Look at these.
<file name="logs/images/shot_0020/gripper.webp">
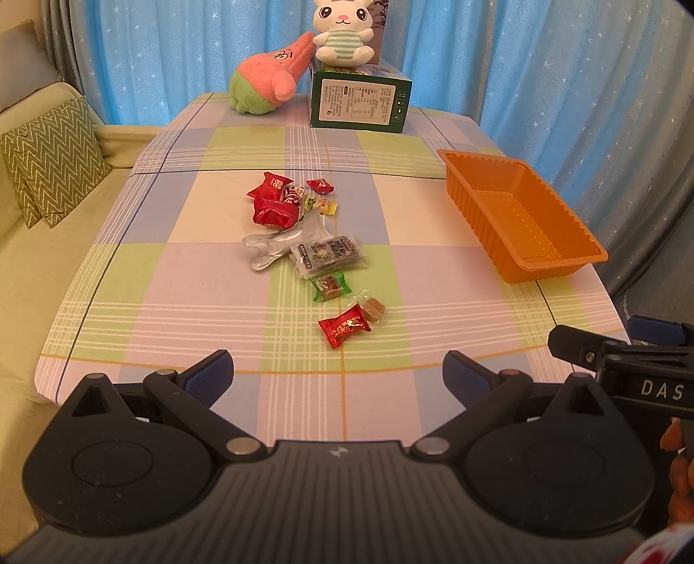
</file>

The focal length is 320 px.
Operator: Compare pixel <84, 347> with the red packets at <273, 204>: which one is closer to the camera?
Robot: pixel <84, 347>
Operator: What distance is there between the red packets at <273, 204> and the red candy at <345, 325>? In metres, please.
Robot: 0.182
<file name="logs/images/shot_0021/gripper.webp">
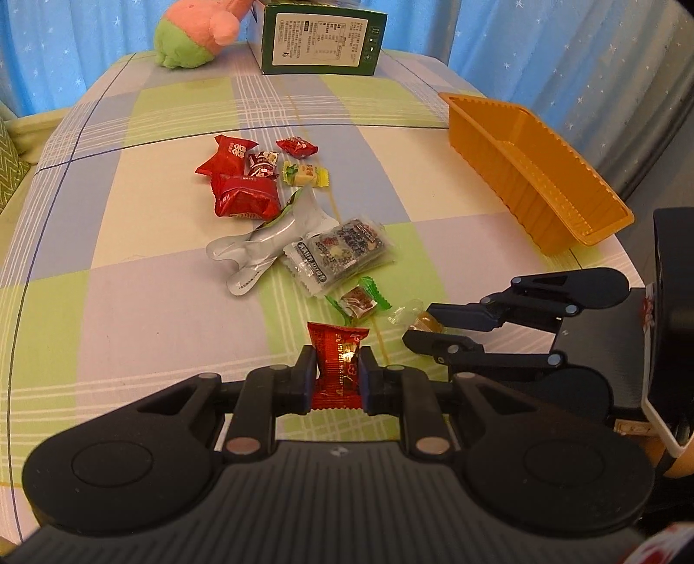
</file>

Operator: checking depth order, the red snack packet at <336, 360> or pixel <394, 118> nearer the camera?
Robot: red snack packet at <336, 360>
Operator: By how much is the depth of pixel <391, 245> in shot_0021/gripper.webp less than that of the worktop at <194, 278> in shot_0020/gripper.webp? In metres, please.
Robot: 0.091
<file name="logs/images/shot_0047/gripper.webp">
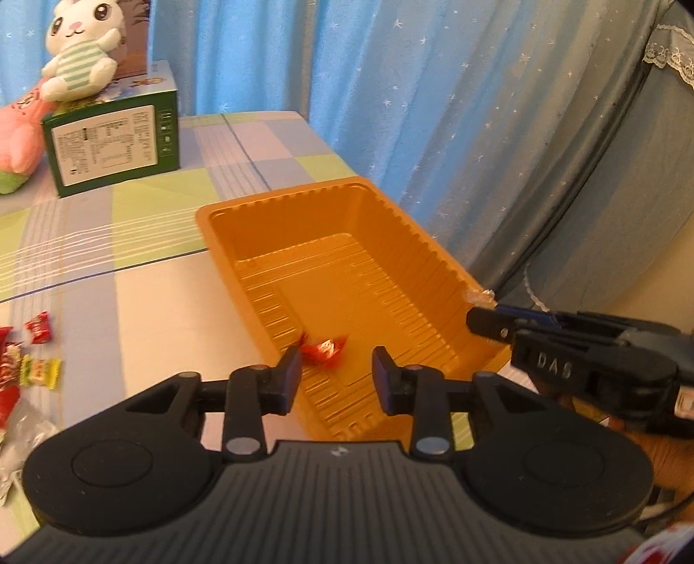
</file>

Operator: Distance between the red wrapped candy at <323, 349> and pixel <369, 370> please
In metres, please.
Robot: 0.048
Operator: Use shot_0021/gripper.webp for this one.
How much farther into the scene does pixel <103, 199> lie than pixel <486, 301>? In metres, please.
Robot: 0.053
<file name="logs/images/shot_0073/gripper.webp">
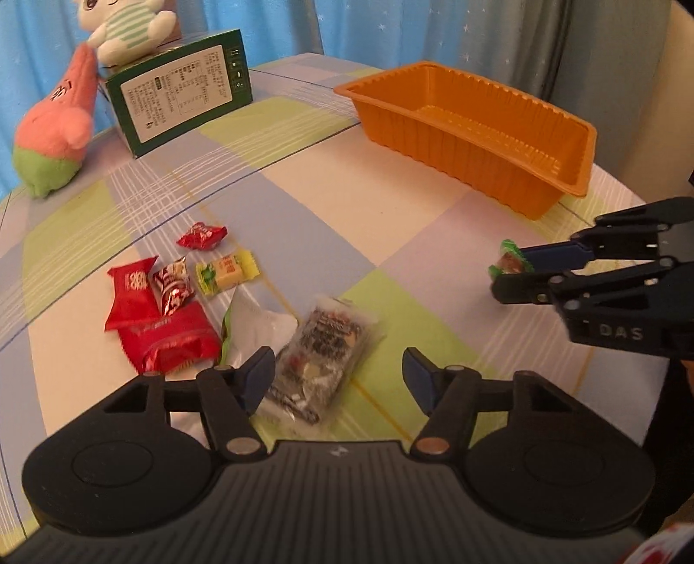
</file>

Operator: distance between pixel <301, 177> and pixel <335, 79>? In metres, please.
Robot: 0.312
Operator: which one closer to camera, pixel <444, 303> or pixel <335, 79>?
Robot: pixel <444, 303>
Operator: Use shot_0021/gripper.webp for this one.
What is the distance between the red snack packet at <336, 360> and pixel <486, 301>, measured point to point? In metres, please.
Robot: 0.116
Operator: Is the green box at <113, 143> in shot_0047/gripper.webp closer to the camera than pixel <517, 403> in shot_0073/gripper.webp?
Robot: no
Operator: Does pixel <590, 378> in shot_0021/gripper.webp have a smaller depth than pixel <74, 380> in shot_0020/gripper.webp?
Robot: yes
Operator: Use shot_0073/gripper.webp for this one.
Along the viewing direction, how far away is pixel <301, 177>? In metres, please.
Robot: 0.309
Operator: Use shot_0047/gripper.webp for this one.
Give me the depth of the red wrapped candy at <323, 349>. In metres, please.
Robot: 0.274
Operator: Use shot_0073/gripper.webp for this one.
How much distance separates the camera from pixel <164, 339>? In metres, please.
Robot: 0.167
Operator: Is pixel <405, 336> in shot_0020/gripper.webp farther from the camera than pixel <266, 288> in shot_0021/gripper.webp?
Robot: yes
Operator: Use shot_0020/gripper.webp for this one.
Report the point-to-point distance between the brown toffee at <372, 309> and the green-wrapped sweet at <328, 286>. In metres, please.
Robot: 0.053
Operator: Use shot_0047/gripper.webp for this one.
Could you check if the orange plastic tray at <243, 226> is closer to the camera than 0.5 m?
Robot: yes
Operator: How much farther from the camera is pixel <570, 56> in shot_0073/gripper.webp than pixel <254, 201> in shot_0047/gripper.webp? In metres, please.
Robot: 0.426
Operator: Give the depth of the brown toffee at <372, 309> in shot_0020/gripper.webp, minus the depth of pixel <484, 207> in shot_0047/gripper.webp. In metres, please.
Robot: -0.673
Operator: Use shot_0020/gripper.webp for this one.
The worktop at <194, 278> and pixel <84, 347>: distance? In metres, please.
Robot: 0.157
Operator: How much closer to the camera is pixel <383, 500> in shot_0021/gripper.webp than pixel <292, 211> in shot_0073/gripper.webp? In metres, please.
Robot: 0.233
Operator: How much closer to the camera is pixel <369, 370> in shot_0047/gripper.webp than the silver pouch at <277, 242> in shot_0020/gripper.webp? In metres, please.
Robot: 0.080
